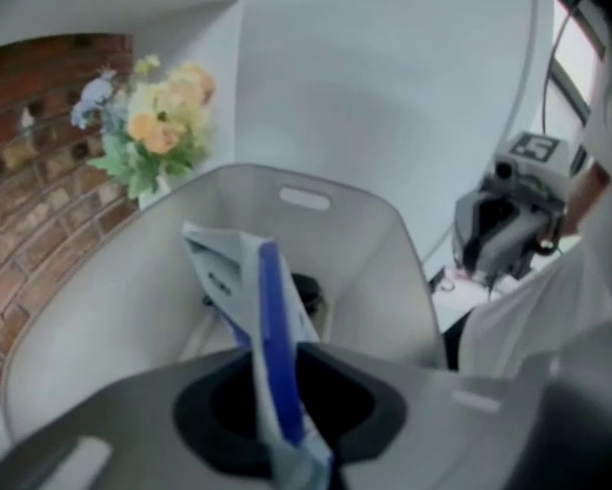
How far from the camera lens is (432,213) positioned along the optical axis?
0.567m

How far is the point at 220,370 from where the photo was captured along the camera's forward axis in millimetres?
57

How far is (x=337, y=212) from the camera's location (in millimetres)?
275

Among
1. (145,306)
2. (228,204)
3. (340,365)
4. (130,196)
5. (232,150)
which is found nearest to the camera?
(340,365)

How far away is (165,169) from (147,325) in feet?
0.742

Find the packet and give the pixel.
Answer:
(272,330)

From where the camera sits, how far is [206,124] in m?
0.208

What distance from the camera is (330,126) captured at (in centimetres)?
48.2

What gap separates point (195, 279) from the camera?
0.780 ft

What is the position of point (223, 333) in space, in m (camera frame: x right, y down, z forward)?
(-0.145, 0.159, 0.271)

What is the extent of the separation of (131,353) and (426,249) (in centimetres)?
85.8

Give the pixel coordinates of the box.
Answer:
[307,200]

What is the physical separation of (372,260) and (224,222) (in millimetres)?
245

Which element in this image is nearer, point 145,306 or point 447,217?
point 145,306

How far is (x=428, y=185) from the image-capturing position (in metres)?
0.519

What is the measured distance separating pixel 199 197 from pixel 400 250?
249 millimetres

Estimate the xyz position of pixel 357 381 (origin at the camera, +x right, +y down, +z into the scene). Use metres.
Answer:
(0.020, 0.050, 0.055)

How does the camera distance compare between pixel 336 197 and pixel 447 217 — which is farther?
pixel 447 217

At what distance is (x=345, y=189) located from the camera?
25.3 centimetres
